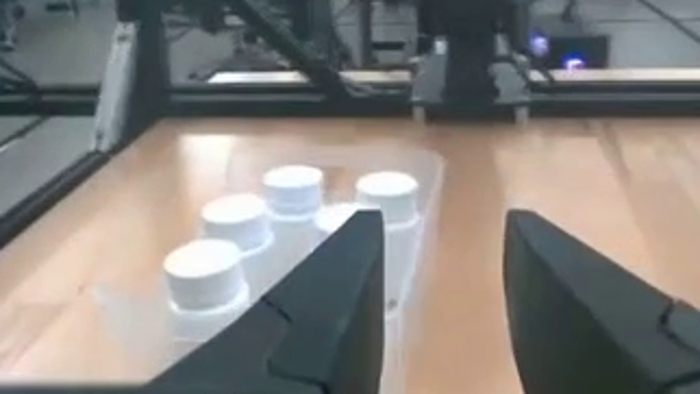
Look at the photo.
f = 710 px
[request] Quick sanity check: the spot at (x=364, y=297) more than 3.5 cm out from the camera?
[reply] Yep
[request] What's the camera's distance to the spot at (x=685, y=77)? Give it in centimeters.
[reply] Around 80.4 cm
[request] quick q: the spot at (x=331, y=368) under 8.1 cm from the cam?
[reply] Yep
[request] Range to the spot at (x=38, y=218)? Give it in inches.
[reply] Around 23.1 in
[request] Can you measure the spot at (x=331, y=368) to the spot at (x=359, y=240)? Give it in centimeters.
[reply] Around 3.2 cm
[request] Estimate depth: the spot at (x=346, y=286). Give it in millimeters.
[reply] Around 78 mm
